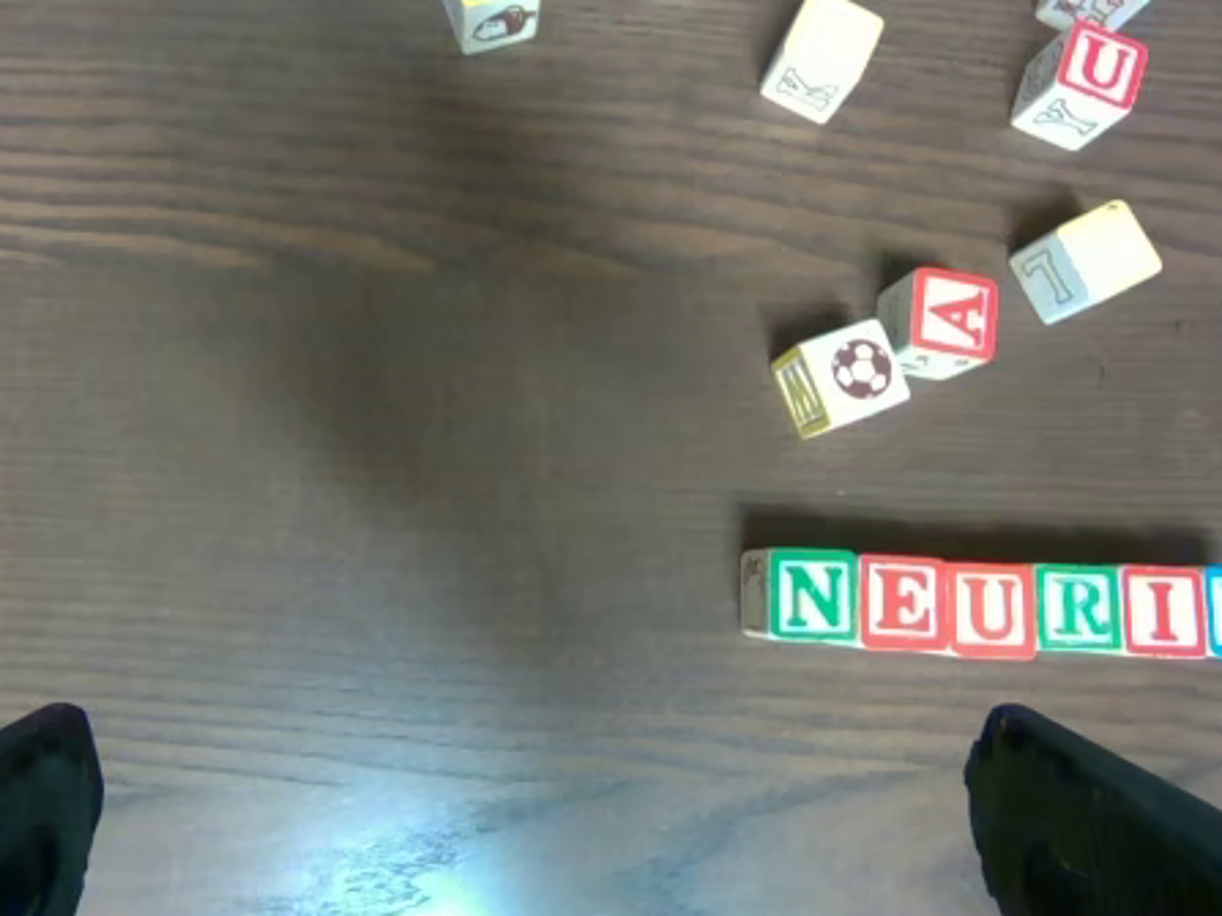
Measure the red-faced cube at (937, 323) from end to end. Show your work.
True size ≈ 3.8 cm
Edges: (937, 269), (937, 378)
Apparent size = 378 - 269 = 109 px
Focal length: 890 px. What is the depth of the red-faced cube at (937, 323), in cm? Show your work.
Depth = focal length * true size / apparent size = 890 * 3.8 / 109 = 31.0 cm
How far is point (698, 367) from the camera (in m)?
0.327
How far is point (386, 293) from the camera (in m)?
0.323
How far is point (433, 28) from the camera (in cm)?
34.2
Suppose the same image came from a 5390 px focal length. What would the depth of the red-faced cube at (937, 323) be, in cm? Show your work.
Depth = focal length * true size / apparent size = 5390 * 3.8 / 109 = 187.9 cm
